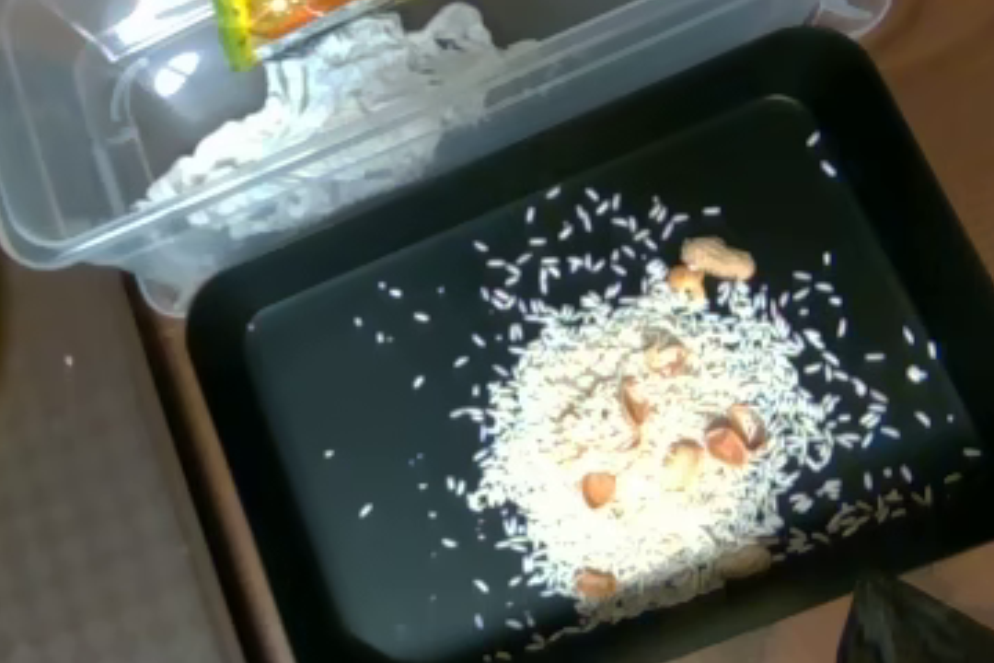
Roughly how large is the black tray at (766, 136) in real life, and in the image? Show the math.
Physical size ≈ 27.5 cm
Edge pixels: (251, 523), (972, 254)
Apparent size = √((972 − 251)² + (523 − 254)²) = 770 px
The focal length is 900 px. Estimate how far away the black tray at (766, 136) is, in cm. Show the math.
Depth = focal length × physical size / apparent size = 900 × 27.5 / 770 = 32.1 cm
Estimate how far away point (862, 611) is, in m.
0.089
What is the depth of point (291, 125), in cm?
36.9
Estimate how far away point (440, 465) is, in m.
0.357
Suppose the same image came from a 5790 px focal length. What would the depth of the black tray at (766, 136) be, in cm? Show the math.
Depth = focal length × physical size / apparent size = 5790 × 27.5 / 770 = 206.8 cm
